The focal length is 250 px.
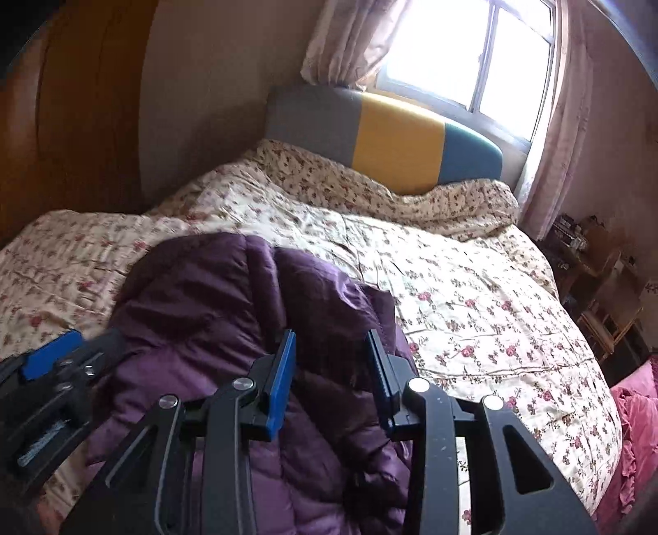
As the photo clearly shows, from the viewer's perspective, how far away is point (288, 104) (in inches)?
33.41

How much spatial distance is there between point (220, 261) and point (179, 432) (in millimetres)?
117

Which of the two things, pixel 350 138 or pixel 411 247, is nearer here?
pixel 411 247

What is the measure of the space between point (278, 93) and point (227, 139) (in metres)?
0.49

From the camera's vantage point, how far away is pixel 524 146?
1.08 meters

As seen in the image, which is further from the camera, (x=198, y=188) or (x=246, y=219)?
(x=198, y=188)

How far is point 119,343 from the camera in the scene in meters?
0.10

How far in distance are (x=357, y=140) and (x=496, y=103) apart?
3.369 feet

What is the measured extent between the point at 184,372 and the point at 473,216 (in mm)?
1204

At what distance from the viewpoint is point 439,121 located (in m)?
0.89

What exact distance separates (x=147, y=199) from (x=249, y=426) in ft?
6.18

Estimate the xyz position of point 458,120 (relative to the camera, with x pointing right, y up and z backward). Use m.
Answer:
(0.735, 0.862, -1.082)

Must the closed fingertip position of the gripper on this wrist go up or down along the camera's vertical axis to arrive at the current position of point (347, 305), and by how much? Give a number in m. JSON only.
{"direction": "up", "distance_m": 0.020}

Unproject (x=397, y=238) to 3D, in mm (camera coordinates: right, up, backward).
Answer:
(183, 94, -647)

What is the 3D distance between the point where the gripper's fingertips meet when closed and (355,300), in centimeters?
2.8

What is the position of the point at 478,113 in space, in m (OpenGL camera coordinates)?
(0.880, 0.936, -1.047)

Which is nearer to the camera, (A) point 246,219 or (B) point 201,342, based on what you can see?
(B) point 201,342

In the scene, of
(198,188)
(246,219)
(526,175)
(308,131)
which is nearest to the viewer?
(246,219)

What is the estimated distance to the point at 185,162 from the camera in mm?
1237

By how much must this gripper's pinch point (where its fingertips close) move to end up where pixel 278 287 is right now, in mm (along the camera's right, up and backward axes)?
(-30, 29, -17)

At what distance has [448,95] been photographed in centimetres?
103.0

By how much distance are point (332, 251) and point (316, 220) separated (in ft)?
0.77

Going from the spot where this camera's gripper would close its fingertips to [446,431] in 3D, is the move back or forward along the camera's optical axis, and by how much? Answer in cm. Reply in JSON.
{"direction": "back", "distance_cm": 7.8}

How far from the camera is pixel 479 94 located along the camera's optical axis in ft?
3.21

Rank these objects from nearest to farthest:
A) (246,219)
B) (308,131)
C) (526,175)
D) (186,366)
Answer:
(186,366) → (246,219) → (308,131) → (526,175)

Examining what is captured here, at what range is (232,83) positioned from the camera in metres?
0.98

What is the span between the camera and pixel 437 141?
909mm
